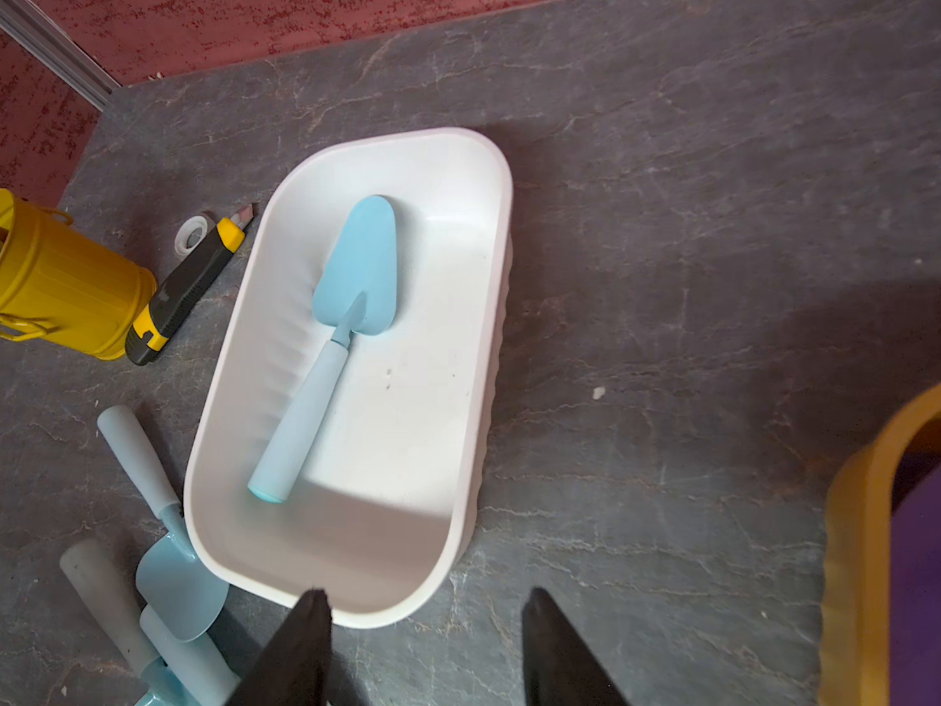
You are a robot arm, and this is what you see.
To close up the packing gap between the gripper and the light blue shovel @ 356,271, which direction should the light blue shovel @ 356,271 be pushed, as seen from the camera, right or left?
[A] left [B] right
B
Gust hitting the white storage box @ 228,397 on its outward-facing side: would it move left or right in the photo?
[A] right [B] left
A
